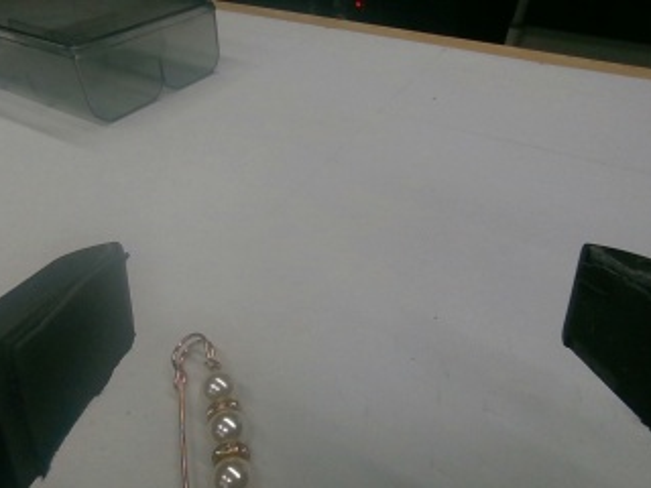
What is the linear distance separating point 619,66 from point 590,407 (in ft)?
1.150

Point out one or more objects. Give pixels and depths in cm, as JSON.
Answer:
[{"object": "pin", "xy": [216, 417], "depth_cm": 13.3}]

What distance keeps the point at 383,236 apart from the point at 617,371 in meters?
0.130

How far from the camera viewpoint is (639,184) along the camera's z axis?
0.793ft

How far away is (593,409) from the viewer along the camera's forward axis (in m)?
0.142

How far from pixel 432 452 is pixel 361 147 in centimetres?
17.8

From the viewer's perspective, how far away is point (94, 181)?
22.7 cm

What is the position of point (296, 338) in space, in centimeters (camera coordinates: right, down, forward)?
(-1.1, 3.4, 15.8)

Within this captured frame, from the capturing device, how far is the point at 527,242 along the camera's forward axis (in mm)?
202

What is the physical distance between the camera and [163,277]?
0.583ft

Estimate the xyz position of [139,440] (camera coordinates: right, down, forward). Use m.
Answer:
(-0.055, 0.058, 0.129)

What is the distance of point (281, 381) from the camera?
0.475 feet

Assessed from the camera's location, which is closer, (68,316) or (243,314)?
(68,316)

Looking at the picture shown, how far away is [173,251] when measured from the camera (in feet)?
0.624

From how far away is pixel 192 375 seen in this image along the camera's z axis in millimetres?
145

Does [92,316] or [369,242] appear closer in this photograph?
[92,316]

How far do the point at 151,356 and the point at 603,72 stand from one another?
1.313 feet
